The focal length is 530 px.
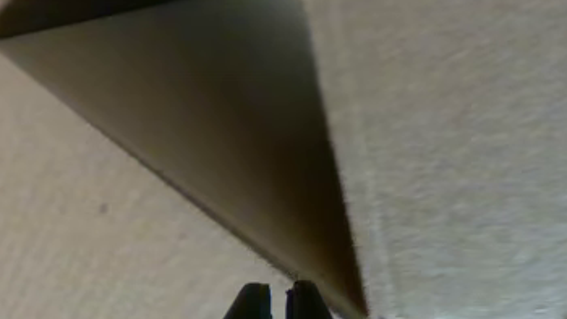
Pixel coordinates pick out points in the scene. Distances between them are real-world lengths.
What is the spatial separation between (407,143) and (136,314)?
7.5cm

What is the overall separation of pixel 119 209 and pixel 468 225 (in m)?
0.070

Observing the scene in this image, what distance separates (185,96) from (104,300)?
0.053 meters

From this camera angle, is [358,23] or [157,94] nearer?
[358,23]

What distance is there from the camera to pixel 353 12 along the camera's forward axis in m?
0.076

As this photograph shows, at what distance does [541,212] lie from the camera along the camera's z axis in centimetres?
8.7

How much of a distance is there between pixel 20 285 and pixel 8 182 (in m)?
0.028

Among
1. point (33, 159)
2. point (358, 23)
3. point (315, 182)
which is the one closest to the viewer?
point (358, 23)

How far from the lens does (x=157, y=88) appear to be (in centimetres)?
13.2

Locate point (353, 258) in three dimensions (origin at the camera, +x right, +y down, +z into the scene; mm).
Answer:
(16, 22, 122)

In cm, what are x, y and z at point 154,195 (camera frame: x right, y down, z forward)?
(-2.7, 0.7, 10.9)

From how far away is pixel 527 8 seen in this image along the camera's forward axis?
7.1 cm

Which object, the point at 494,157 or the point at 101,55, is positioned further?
the point at 101,55

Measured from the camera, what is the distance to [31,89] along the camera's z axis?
0.108m

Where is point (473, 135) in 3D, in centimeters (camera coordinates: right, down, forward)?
(3.0, -0.4, 8.2)

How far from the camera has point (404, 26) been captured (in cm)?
7.6

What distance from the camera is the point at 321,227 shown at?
0.124 m

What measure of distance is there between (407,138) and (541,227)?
1.07 inches

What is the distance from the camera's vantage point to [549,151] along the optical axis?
8.1 centimetres

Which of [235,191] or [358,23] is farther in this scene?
[235,191]

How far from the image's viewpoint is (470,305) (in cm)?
10.0

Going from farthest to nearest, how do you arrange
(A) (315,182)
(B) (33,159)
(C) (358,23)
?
1. (A) (315,182)
2. (B) (33,159)
3. (C) (358,23)

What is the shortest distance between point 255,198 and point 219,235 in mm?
14
